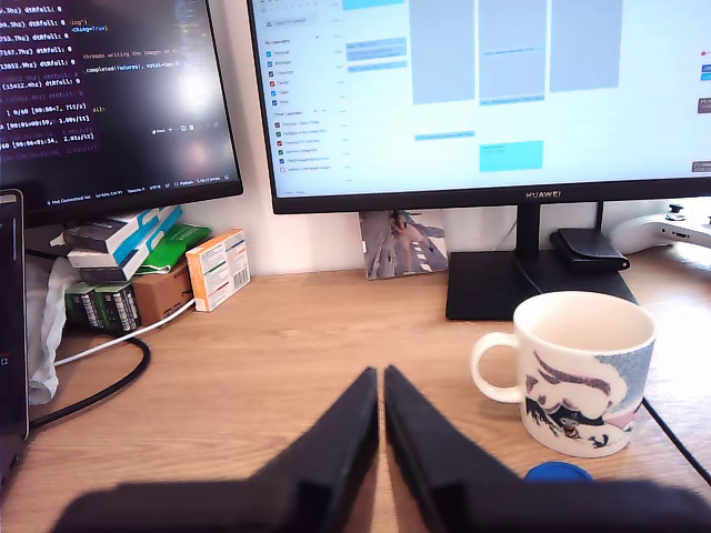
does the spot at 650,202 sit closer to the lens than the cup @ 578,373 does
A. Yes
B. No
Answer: B.
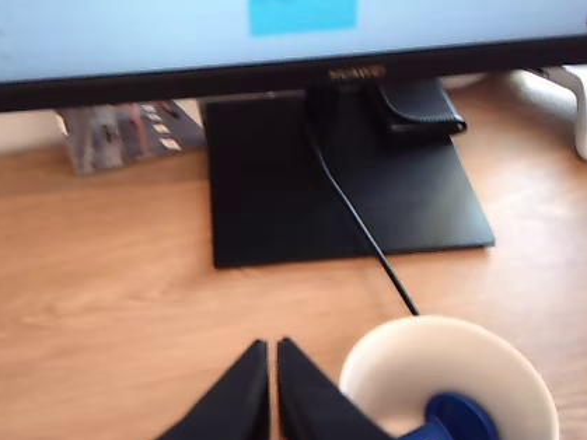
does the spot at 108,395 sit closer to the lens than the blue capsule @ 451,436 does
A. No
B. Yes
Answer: A.
